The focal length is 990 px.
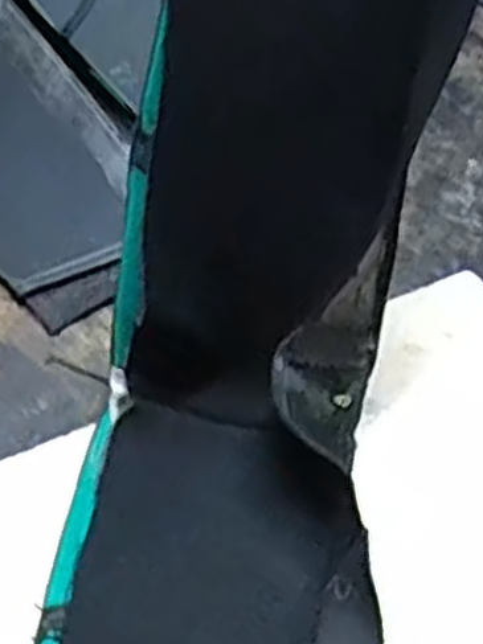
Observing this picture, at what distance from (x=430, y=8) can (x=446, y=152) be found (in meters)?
0.187

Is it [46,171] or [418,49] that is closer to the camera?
[418,49]

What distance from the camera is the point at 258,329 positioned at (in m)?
0.312

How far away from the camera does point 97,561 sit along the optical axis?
11.31 inches

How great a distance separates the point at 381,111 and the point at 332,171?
0.021 metres

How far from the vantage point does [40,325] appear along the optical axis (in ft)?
1.273

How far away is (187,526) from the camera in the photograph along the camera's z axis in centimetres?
29.9

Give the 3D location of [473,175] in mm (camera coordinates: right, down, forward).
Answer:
(101, -63, 455)

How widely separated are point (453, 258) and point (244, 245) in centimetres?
14.6

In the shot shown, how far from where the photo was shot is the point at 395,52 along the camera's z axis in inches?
11.31

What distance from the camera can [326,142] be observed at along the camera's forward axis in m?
0.297

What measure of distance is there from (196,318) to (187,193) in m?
0.038

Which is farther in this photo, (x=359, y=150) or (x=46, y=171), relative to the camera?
(x=46, y=171)

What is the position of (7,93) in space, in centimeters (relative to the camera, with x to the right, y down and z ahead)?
(-10.0, -9.7, 43.0)

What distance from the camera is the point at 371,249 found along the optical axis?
0.996ft

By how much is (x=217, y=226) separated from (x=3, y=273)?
13.0cm

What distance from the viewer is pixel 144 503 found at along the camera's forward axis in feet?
0.986

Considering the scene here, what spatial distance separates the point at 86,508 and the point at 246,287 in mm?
84

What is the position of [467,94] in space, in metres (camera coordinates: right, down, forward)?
(0.106, -0.106, 0.491)

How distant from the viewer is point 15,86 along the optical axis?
430 millimetres
